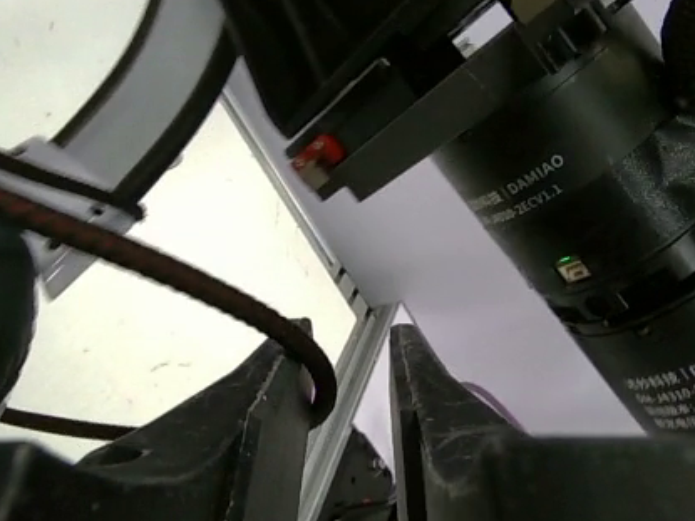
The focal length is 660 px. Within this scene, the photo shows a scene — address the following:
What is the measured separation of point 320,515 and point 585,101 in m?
0.48

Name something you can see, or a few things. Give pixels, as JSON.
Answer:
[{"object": "thin black cord", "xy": [102, 243]}]

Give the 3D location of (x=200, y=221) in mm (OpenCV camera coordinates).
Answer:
(-117, -31, 531)

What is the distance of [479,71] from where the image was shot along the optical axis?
4.76 inches

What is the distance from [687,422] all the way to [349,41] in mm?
123

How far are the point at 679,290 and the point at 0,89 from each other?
0.41 meters

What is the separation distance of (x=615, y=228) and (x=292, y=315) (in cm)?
47.3

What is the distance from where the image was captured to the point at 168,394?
1.485 feet

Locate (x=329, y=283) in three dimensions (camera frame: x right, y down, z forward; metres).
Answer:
(-0.018, 0.024, 0.666)

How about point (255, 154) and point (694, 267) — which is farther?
point (255, 154)

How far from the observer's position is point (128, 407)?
424 mm

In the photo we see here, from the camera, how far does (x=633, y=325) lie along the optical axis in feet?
0.49

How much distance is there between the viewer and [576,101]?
13.1cm

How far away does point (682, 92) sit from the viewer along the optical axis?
13.6cm

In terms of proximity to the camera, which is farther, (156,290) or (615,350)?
(156,290)

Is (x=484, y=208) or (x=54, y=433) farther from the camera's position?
(x=54, y=433)

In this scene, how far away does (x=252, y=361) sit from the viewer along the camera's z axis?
0.12 m

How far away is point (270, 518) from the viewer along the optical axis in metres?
0.10
